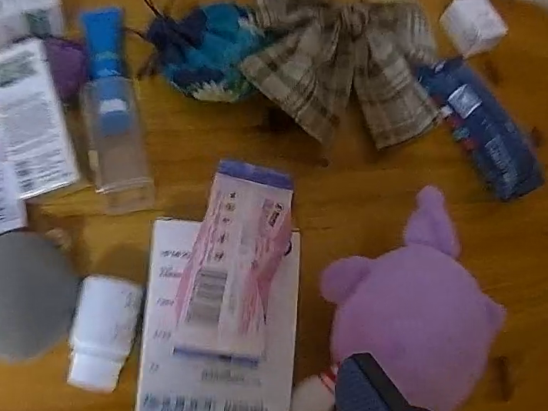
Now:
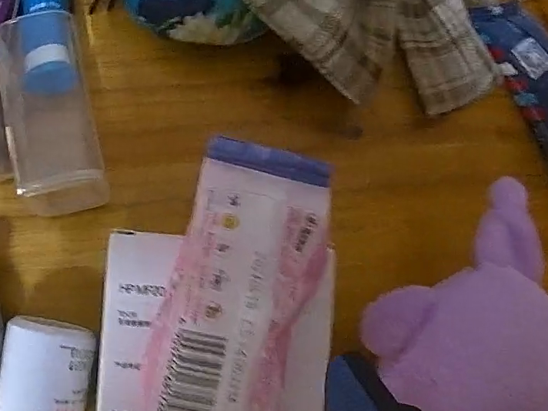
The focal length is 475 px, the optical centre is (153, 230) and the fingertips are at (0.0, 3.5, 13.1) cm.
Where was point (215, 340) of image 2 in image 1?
[220, 280]
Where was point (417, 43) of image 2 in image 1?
[369, 96]
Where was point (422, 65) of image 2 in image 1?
[373, 112]
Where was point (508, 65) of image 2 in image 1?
[447, 108]
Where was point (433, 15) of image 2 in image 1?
[383, 75]
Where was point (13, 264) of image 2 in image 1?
[86, 243]
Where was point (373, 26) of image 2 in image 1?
[334, 86]
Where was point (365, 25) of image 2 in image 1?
[327, 86]
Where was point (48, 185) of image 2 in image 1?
[114, 190]
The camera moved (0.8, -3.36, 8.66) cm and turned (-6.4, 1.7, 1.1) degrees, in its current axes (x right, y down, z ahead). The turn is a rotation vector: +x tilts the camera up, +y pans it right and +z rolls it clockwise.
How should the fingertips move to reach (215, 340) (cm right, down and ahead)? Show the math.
Match in image 1: (220, 280)
Lens distortion: small
Corrected for the turn = (220, 280) rotated by (6.4, -1.7, -1.1) degrees = (206, 226)
Shift in y = 226 - 340 = -114 px
Pixels from centre = 226 - 230 = -4 px
Depth = (focal length * move down - pixels from centre * move ahead) / shift = (475 * (-3.36) - (-4) * 8.66) / (-114) = (-1596 - (-34.64)) / (-114) = -1561.36 / (-114) = 13.7 cm
Right of the camera = (x - centre x) * depth / focal length = (215 - 153) * 13.7 / 475 = 1.8 cm
Down from the camera = (y - centre y) * depth / focal length = (340 - 230) * 13.7 / 475 = 3.2 cm
Offset = (right, down, depth) - fingertips = (1.8, 3.2, 13.7) - (0.0, 3.5, 13.1) = (1.8, -0.3, 0.6) cm
Between the fingers? maybe
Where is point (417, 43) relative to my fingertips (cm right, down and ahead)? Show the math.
Match in image 1: (369, 96)
Lens distortion: too large to triangulate
Estimated depth: about 19.2 cm
Right of the camera: about 12.9 cm
Down from the camera: about -9.1 cm
Offset = (right, down, depth) - fingertips = (12.9, -9.1, 19.2) - (0.0, 3.5, 13.1) = (12.9, -12.6, 6.1) cm
Between the fingers? no
